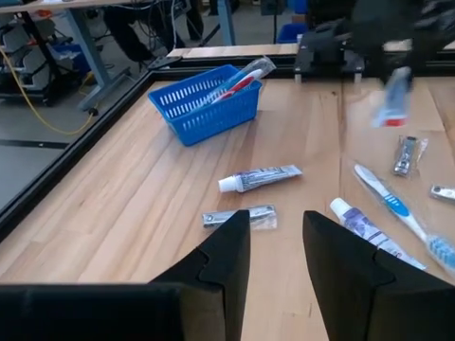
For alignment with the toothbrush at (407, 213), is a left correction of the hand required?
Nope.

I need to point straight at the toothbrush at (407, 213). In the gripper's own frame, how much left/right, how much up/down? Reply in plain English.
The sideways and vertical offset from the gripper's axis to the toothbrush at (407, 213) is 15.3 cm right and 9.3 cm down.

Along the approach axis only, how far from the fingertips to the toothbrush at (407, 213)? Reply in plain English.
Ignoring sideways offset, the toothbrush at (407, 213) is ahead of the fingertips along the tool axis by 18.8 cm.

